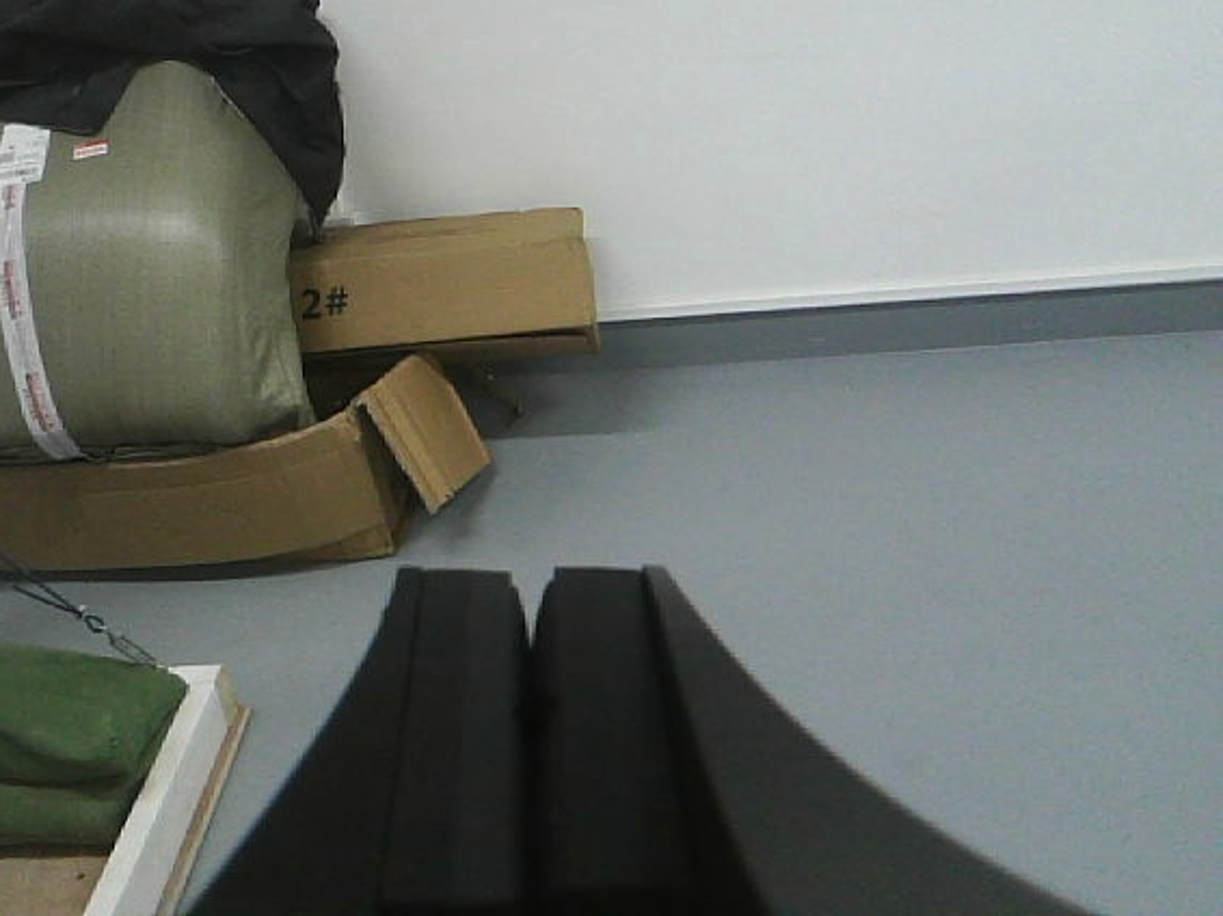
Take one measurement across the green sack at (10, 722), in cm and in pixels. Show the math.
Real span ≈ 15.6 cm
Edges: (9, 780), (13, 644)
Span in the image = √((13 − 9)² + (780 − 644)²) = 136 px
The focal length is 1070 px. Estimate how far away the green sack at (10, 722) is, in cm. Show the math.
Depth = focal length × real span ÷ span in the image = 1070 × 15.6 ÷ 136 = 122.7 cm
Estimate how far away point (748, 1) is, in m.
1.747
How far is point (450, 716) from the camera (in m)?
0.100
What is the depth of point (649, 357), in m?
2.061
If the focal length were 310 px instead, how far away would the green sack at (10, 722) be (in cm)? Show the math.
Depth = focal length × real span ÷ span in the image = 310 × 15.6 ÷ 136 = 35.6 cm
